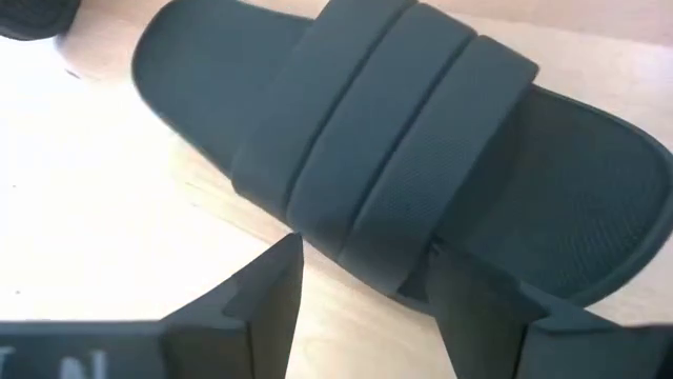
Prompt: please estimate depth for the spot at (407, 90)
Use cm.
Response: 10.4

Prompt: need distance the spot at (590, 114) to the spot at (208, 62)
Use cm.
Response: 15.8

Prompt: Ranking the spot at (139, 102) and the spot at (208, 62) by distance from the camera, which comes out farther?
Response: spot at (139, 102)

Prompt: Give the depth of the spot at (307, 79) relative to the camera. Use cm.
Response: 11.4

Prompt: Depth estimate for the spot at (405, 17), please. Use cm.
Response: 10.9

